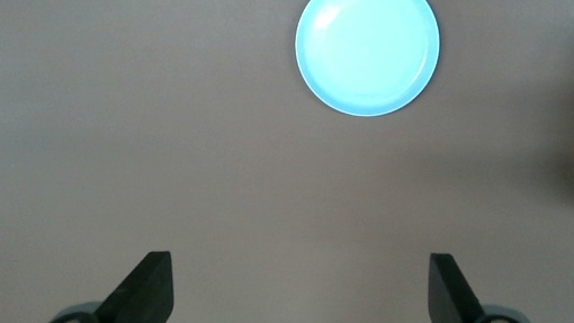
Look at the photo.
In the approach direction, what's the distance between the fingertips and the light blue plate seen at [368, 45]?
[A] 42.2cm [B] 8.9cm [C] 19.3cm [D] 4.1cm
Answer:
[A]
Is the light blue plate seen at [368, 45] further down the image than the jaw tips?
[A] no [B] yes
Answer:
[A]
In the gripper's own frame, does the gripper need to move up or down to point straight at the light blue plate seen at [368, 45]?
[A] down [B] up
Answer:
[B]
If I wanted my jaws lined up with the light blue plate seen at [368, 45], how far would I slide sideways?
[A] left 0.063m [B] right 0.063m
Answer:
[B]
